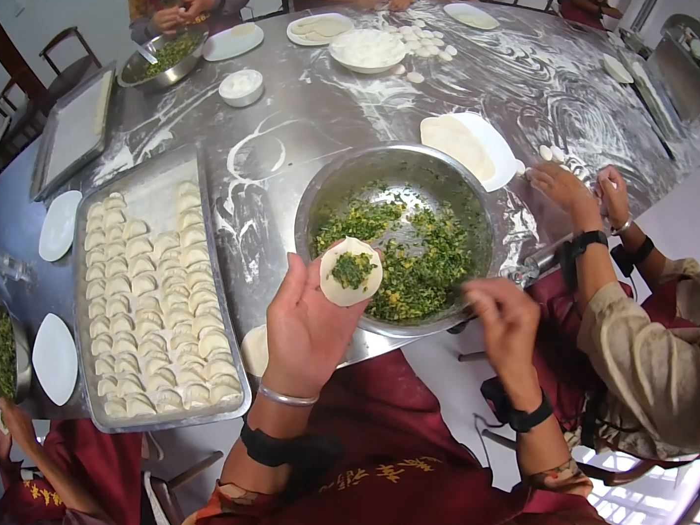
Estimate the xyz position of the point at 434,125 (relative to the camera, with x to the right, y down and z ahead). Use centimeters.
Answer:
(16.2, -25.9, 52.0)

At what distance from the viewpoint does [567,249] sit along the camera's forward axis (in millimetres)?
393

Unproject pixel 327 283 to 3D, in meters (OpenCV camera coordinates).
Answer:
(-0.023, 0.022, 0.314)

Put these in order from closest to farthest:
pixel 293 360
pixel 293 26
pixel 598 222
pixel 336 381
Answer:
pixel 293 360 < pixel 598 222 < pixel 336 381 < pixel 293 26

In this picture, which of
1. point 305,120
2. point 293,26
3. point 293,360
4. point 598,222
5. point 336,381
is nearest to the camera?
point 293,360

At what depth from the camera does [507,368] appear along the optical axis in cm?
27.1

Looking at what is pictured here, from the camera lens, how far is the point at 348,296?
12.15 inches

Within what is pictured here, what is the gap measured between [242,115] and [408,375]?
2.051 ft

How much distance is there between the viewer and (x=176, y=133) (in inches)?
22.10

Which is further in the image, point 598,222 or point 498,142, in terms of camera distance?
point 498,142

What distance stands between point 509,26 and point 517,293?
108.8 cm

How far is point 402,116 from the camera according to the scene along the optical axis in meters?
0.561

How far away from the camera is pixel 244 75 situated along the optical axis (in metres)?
0.551

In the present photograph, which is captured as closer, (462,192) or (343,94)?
(462,192)

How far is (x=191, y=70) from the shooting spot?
0.629m

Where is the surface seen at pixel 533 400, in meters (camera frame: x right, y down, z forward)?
(0.204, 0.157, 0.267)

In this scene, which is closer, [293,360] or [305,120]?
[293,360]

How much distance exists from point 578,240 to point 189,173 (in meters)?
0.689

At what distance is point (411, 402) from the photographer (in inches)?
18.56

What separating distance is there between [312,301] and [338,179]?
221 mm

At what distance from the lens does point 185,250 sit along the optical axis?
44.7cm

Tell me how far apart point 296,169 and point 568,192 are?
0.478m

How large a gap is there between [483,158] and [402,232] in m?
0.229
